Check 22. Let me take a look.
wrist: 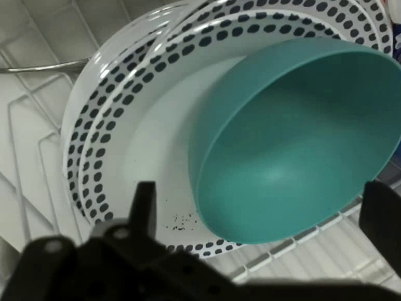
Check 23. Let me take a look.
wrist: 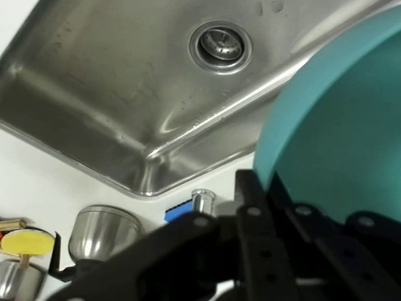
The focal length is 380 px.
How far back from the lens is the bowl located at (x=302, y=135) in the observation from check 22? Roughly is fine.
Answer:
336 mm from the camera.
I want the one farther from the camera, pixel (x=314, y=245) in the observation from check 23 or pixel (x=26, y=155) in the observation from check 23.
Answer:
Pixel (x=26, y=155) in the observation from check 23.
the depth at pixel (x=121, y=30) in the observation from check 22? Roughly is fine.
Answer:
It's roughly 308 mm from the lens.
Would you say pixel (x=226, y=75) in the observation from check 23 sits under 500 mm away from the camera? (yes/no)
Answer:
No.
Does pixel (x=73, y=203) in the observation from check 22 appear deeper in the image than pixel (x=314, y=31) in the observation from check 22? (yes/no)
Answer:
Yes.
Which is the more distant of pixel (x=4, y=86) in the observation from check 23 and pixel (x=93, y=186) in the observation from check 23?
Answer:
That would be pixel (x=93, y=186) in the observation from check 23.
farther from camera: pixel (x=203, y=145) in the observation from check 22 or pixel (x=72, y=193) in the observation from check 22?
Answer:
Pixel (x=72, y=193) in the observation from check 22 is deeper.
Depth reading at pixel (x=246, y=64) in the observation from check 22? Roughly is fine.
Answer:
It's 255 mm away.
